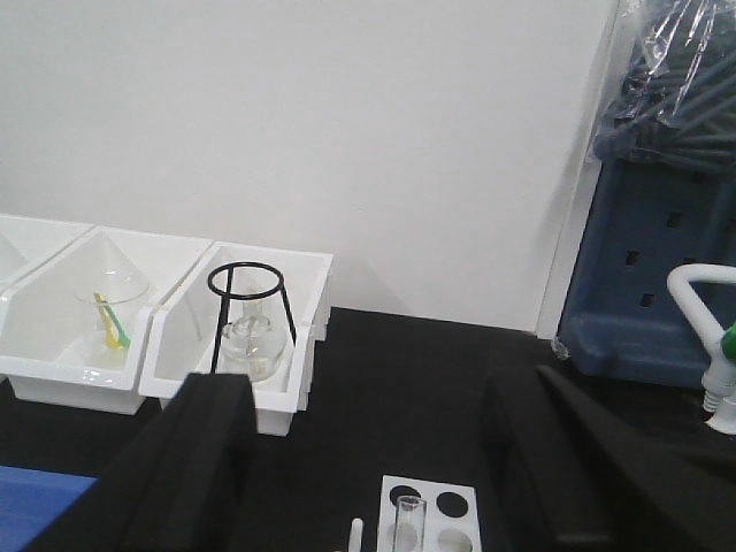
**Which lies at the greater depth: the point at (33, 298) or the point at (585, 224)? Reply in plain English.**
The farther one is the point at (585, 224).

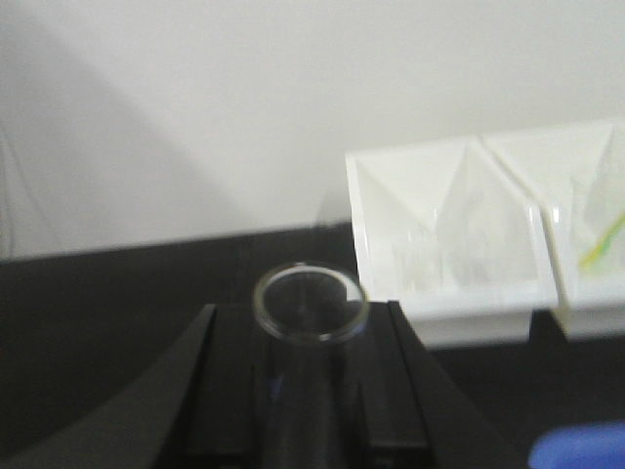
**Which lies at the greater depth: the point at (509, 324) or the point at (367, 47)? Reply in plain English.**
The farther one is the point at (367, 47).

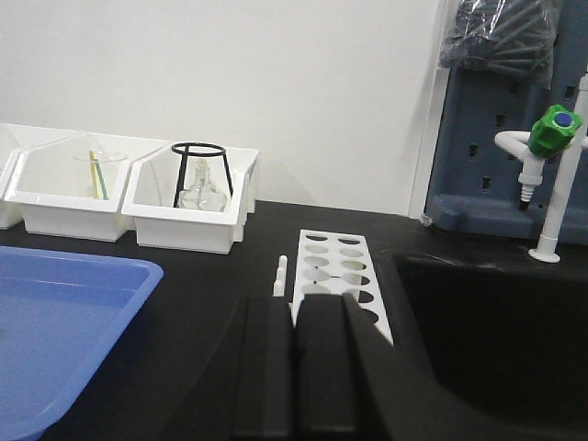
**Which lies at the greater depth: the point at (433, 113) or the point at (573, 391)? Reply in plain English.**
The farther one is the point at (433, 113).

